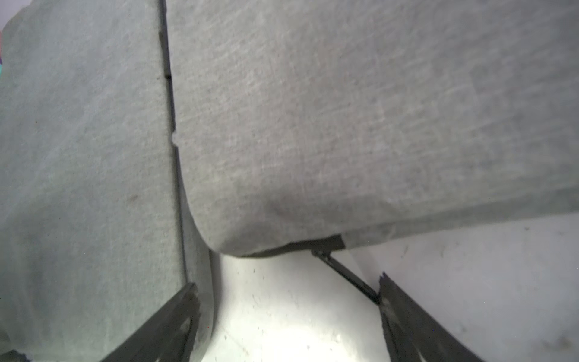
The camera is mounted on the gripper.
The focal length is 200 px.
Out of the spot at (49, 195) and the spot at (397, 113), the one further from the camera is the spot at (49, 195).
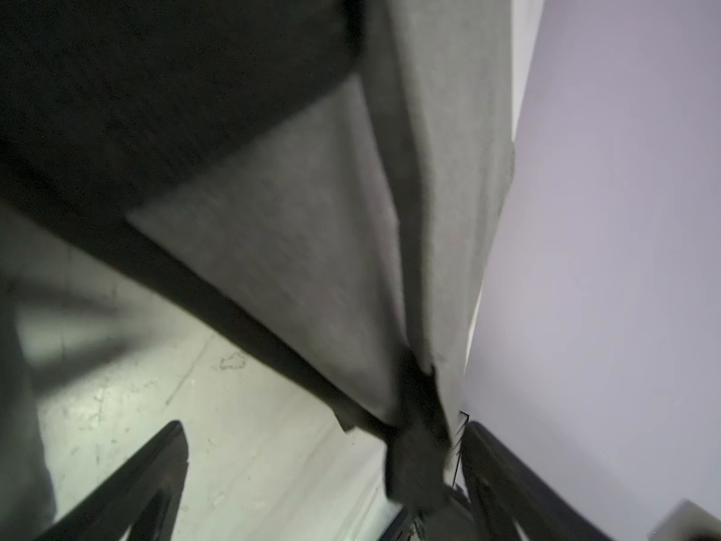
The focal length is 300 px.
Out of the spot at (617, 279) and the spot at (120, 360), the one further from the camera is the spot at (617, 279).
